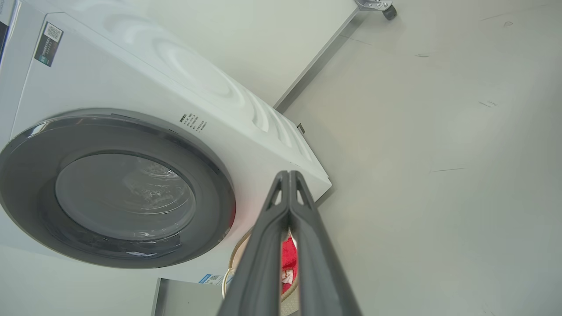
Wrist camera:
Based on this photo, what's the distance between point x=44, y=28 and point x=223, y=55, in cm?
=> 63.2 cm.
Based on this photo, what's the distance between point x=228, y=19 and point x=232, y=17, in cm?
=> 1.2 cm.
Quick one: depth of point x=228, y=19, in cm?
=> 77.6 cm.
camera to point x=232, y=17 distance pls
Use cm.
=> 77.5 cm.
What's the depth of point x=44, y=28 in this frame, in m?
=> 0.274 m.
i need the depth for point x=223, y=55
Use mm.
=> 839 mm.
